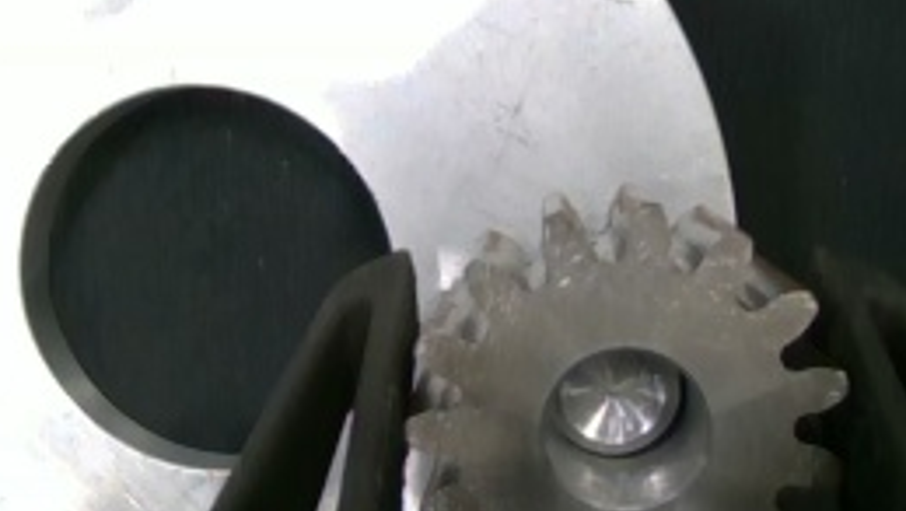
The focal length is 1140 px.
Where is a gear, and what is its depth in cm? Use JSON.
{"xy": [613, 393], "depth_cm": 11.0}
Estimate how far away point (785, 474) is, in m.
0.105
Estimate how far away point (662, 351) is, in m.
0.103
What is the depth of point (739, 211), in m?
0.147
